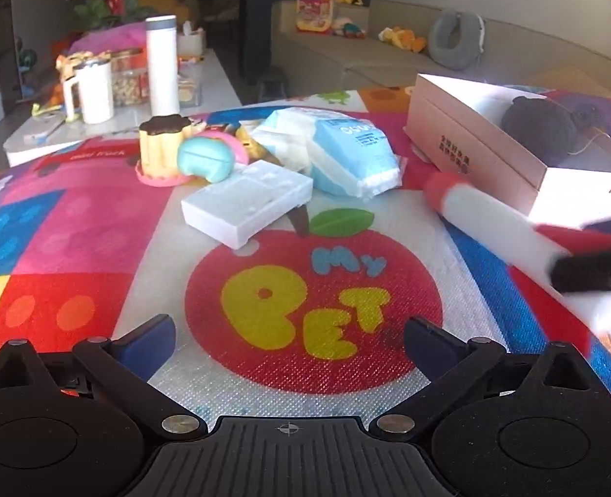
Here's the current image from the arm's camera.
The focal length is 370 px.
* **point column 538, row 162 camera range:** 18.1 centimetres.
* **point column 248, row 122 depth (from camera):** 26.7 centimetres.
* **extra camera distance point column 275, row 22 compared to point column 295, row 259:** 180.6 centimetres.
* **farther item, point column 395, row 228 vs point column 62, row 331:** Point column 395, row 228.
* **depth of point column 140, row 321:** 15.8 centimetres.
